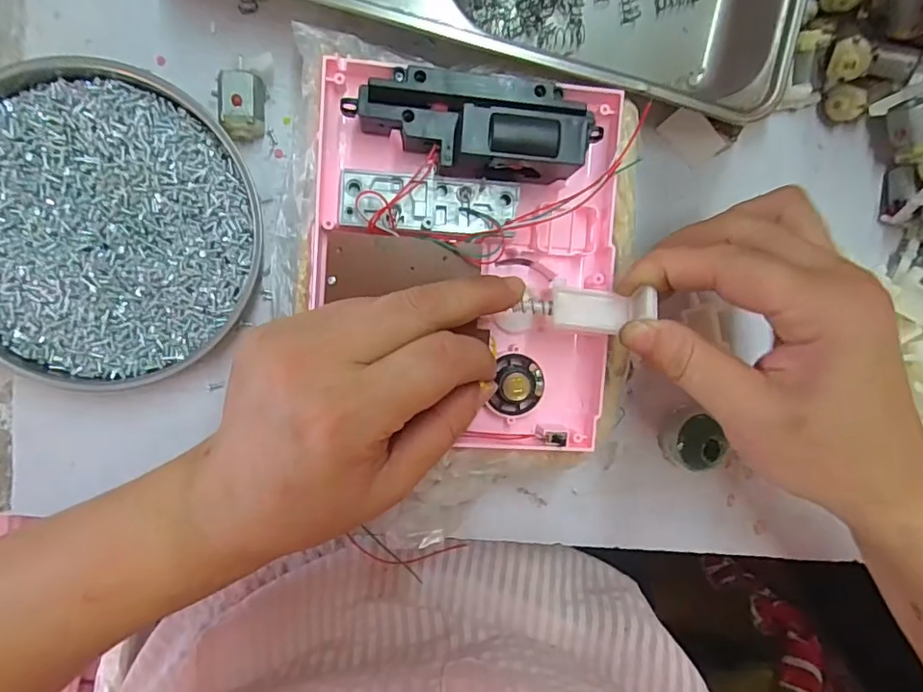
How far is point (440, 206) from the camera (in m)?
0.230
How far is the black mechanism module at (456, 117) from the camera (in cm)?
22.2
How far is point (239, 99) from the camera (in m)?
0.243
